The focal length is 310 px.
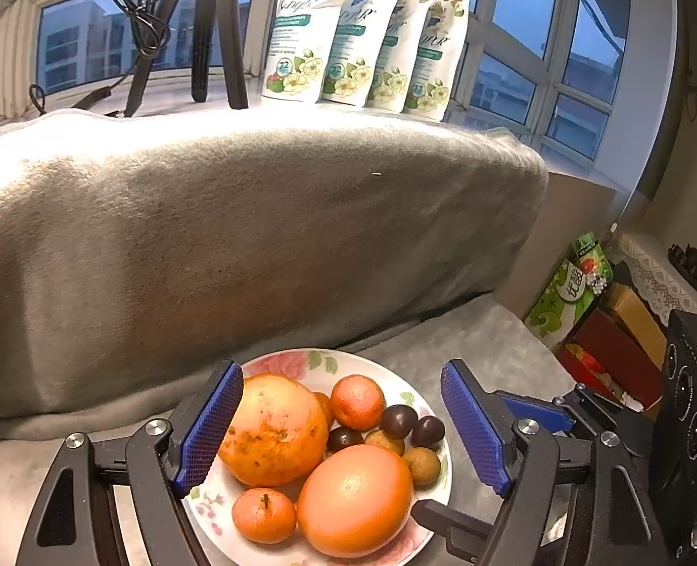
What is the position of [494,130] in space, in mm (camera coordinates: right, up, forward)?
(179, 185, 316)

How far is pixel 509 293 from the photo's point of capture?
51.7 centimetres

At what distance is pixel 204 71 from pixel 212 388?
28.0cm

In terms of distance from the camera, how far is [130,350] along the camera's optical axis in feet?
0.51

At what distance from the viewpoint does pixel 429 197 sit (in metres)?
0.22

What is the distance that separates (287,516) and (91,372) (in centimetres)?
15.5

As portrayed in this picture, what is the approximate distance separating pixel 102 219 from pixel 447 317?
332mm

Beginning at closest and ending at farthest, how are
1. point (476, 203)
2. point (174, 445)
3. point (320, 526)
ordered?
point (174, 445) → point (320, 526) → point (476, 203)

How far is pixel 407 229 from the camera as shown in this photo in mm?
232

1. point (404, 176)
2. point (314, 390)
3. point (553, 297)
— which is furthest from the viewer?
point (553, 297)

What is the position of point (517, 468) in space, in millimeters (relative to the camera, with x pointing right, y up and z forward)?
(45, -49, 62)

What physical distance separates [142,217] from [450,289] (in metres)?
0.29

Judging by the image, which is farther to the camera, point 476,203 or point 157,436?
point 476,203

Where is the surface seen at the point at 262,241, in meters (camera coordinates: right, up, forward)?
(-0.048, 0.023, 0.167)

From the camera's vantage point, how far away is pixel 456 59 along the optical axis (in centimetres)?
31.8

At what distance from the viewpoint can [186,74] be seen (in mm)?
614

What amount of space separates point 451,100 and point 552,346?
105.1 cm

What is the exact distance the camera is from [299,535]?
0.478ft

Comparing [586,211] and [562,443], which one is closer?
[562,443]

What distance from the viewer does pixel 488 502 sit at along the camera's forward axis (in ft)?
0.59

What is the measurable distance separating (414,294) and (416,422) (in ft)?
0.43

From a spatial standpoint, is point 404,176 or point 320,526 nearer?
point 320,526

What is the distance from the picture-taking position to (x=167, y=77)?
583 mm
